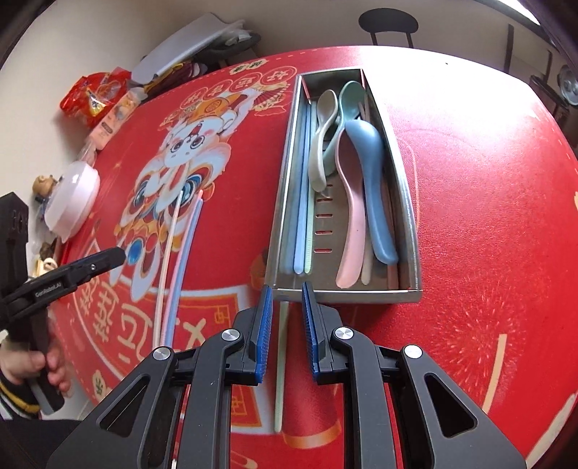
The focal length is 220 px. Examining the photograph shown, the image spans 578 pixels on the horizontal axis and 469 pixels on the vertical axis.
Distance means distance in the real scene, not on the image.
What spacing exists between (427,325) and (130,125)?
87.3cm

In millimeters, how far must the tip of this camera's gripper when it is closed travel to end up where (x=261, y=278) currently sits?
63

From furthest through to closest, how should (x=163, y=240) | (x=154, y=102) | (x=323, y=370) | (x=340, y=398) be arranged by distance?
(x=154, y=102)
(x=163, y=240)
(x=340, y=398)
(x=323, y=370)

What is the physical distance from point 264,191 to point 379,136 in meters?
0.128

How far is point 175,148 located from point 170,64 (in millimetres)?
645

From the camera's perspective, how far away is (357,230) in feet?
0.519

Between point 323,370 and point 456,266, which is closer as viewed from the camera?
point 323,370

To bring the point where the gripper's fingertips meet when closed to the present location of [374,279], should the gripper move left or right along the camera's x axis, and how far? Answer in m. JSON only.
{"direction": "right", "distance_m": 0.066}

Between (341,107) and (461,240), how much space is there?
7.44 inches

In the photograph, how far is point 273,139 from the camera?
0.844 ft

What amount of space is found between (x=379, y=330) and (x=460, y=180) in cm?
16.4

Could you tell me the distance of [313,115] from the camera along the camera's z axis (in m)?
0.245

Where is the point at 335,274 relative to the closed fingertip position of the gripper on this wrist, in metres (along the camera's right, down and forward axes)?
(0.038, -0.010, 0.041)

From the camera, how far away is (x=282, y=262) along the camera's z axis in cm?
15.3

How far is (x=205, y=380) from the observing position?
2.19 inches

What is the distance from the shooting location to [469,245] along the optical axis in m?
0.141

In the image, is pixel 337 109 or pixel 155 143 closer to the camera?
pixel 337 109

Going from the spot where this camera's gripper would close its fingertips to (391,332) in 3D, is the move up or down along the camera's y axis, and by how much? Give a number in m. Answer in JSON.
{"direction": "down", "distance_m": 0.031}

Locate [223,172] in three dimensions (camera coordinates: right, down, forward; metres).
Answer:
(-0.076, -0.083, 0.260)

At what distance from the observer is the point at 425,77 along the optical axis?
9.29 inches

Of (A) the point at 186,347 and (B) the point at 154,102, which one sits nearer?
(A) the point at 186,347

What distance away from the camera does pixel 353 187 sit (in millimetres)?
175

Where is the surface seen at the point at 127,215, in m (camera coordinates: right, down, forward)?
(-0.264, -0.041, 0.304)

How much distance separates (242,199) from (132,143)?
459 millimetres

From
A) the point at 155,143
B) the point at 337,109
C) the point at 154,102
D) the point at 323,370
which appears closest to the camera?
the point at 323,370

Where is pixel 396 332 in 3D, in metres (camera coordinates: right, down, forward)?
(0.081, 0.068, 0.138)

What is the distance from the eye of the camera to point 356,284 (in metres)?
0.160
